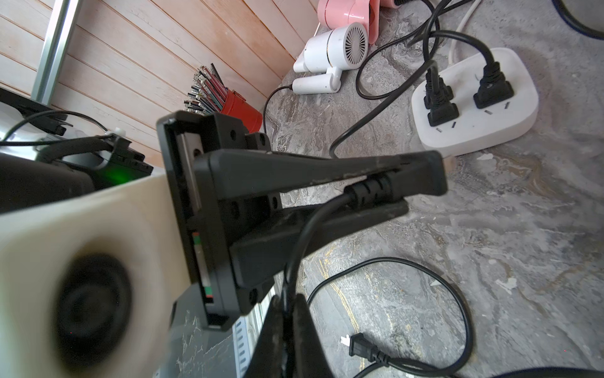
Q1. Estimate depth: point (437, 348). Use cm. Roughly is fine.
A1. 21cm

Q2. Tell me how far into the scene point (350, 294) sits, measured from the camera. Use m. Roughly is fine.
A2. 0.28m

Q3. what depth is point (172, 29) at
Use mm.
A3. 510mm

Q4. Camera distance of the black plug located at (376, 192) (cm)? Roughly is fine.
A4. 10cm

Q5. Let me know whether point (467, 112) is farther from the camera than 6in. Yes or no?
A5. Yes

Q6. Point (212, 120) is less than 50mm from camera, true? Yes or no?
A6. No

